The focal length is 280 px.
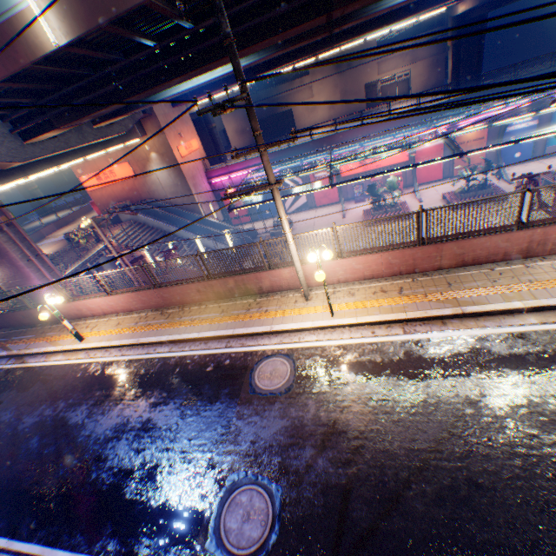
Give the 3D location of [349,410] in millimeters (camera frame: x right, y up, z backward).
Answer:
(1656, -3060, -6422)

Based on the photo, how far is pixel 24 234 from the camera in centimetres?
1459

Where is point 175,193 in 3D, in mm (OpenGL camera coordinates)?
(-10959, 9017, -29594)

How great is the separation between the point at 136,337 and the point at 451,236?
11.6 meters

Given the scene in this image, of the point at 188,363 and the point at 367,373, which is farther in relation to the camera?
the point at 188,363

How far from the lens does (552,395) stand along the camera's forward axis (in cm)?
548

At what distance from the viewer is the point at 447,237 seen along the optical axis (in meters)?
8.27

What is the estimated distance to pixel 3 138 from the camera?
13992 mm

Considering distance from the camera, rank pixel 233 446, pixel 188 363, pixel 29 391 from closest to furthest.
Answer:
1. pixel 233 446
2. pixel 188 363
3. pixel 29 391

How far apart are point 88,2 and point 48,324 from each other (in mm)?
13618

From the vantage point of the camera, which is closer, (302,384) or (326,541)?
(326,541)

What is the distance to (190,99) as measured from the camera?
89.5ft

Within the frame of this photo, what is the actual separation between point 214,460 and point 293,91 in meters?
50.0

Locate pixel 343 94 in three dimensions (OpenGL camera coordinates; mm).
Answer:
(10049, 28152, -42594)

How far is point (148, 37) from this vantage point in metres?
10.8

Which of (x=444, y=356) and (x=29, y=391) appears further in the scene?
(x=29, y=391)

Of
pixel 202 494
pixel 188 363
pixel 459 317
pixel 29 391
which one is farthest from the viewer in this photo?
pixel 29 391

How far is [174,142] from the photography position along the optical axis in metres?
27.3

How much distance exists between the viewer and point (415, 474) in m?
5.11

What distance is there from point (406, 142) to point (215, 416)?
2953cm

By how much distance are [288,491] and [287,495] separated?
8 cm

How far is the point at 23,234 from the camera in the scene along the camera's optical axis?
14.6 metres

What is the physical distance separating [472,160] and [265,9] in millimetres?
25517
